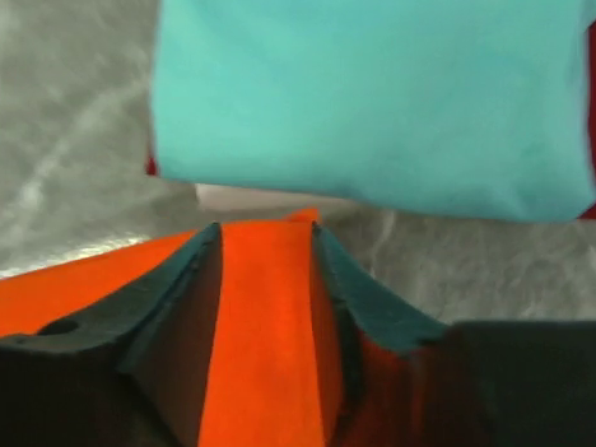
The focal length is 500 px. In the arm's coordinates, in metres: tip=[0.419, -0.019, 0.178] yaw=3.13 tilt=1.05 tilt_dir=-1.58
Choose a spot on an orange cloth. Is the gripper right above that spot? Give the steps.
Orange cloth: pixel (261, 429)
Where the gripper would land: (277, 250)
Error right in the picture ≈ -0.010 m
Error up in the picture ≈ -0.101 m
Picture right, in the arm's axes = (cos(yaw), sin(yaw)) = (cos(3.13), sin(3.13)) = (-1.000, 0.012)
Picture up, in the arm's axes = (-sin(yaw), cos(yaw)) = (-0.012, -1.000)
Move = error right × picture right + error up × picture up = -0.010 × (-1.000, 0.012) + (-0.101) × (-0.012, -1.000) = (0.011, 0.101) m
New position = tip + move = (0.419, -0.019) + (0.011, 0.101) = (0.430, 0.082) m
Distance to move = √(0.011² + 0.101²) = 0.102 m
Lined up (within 0.02 m)? 0.102 ≥ 0.02, so no
